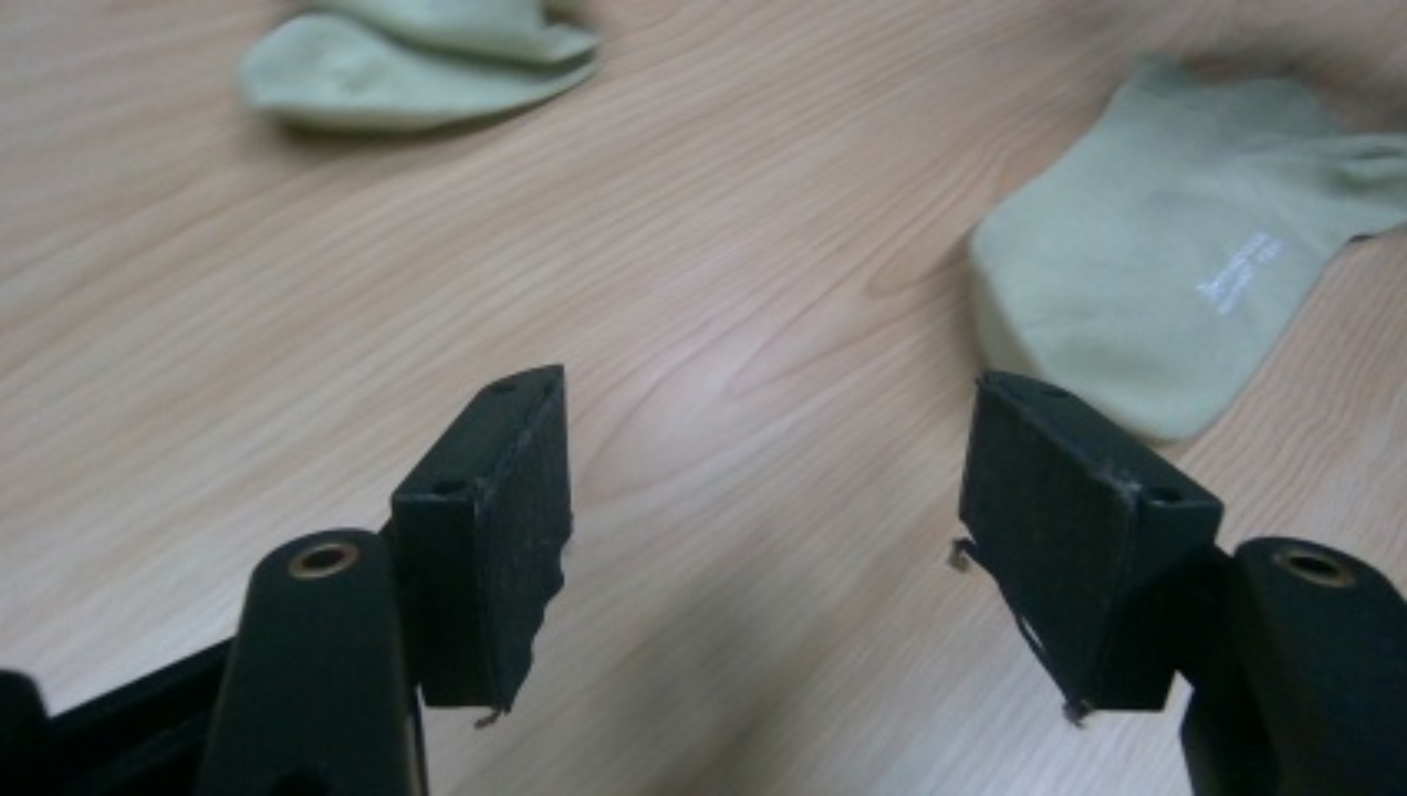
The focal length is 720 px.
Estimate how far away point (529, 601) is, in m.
0.083
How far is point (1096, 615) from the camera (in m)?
0.074
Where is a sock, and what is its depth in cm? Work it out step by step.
Pixel: (1149, 257)
Edges: (1081, 140), (1282, 329)
Span in pixels = sqrt((1282 - 1081)^2 + (329 - 140)^2) = 276 px
Physical span ≈ 7.9 cm
Depth = focal length * physical span / span in pixels = 720 * 7.9 / 276 = 20.6 cm
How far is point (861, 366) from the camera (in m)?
0.165
